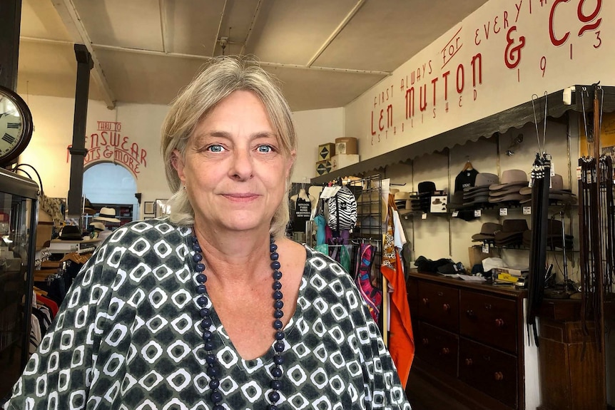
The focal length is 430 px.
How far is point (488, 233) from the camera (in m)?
3.996
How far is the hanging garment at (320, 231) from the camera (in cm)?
377.9
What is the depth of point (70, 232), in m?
4.750
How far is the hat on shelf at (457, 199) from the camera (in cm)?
434.4
